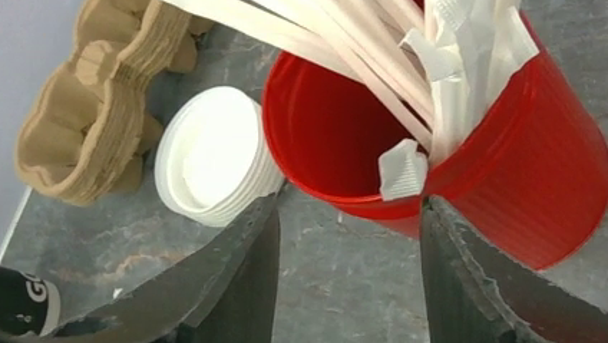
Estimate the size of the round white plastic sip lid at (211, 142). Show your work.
Physical size ~ 9.1 cm
Opposite edges: (177, 211), (237, 91)
Size in the image = sqrt((237 - 177)**2 + (211 - 91)**2) = 134 px
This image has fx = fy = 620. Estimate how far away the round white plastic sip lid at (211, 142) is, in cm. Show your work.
Depth = focal length * physical size / size in the image = 620 * 9.1 / 134 = 42.1 cm
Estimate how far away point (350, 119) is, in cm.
28.4
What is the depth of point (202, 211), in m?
0.408
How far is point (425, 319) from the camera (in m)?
0.347
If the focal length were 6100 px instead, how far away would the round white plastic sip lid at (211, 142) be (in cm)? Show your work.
Depth = focal length * physical size / size in the image = 6100 * 9.1 / 134 = 414.3 cm
